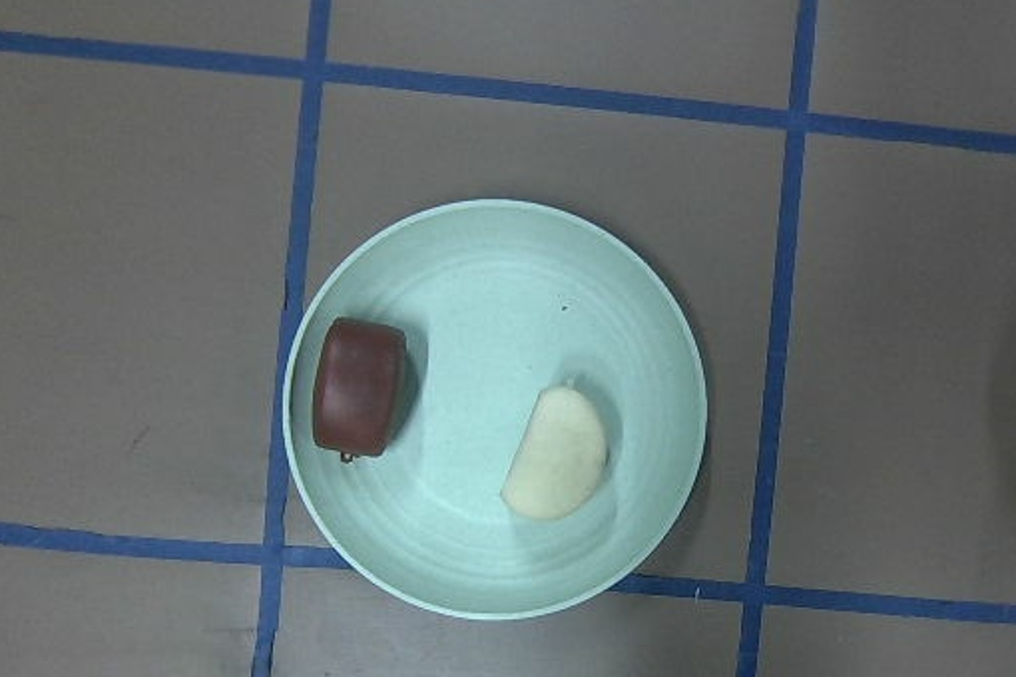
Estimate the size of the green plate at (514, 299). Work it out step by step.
Physical span ≈ 20.0 cm
Opposite edges: (283, 409), (706, 409)
Apparent span = 706 - 283 = 423 px
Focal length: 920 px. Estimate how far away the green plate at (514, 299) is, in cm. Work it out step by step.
Distance from the camera = focal length · physical span / apparent span = 920 · 20.0 / 423 = 43.5 cm
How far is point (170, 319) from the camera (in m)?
0.456
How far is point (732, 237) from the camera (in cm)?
46.6
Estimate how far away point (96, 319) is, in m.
0.455
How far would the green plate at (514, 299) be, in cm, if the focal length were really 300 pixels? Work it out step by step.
Distance from the camera = focal length · physical span / apparent span = 300 · 20.0 / 423 = 14.2 cm
